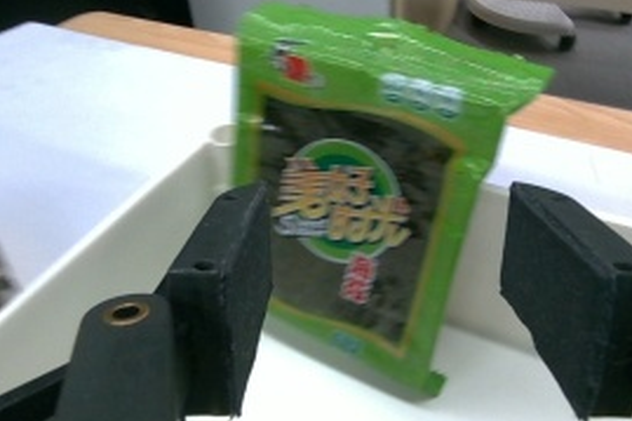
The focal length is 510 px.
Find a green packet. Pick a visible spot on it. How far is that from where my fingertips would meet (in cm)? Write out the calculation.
Where the fingertips would meet: at (384, 217), depth ≈ 11.2 cm
Green packet: at (377, 104), depth ≈ 17.8 cm
Forward = object depth − fingertip depth = 17.8 − 11.2 = 6.6 cm
Right of the fingertips ≈ 0.3 cm
Down from the fingertips ≈ -3.5 cm
Distance = √(forward² + right² + down²) = √(6.6² + 0.3² + (-3.5)²) = 7.5 cm
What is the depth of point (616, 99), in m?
1.451
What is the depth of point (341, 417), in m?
0.210
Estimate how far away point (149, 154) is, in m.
0.361
